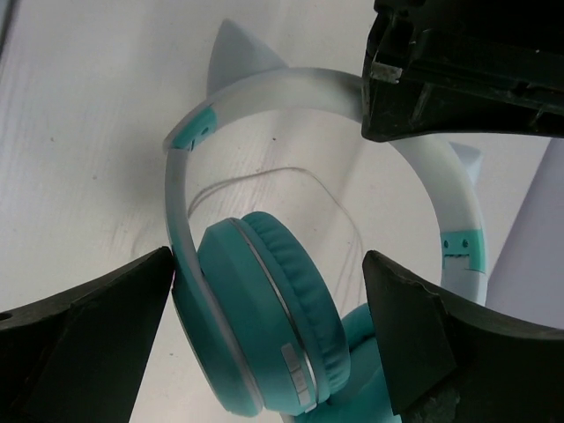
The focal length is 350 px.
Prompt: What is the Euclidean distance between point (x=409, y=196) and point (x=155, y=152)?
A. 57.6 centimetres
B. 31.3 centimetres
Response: B.

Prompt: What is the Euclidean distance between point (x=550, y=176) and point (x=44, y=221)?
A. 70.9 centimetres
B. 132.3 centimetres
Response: A.

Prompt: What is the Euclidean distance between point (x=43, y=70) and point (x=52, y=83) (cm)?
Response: 0.9 centimetres

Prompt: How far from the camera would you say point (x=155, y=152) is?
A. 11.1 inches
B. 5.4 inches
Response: A.

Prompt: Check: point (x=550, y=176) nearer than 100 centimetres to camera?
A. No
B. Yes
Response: B.

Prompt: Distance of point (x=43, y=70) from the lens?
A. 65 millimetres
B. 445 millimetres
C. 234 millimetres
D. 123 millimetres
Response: C.

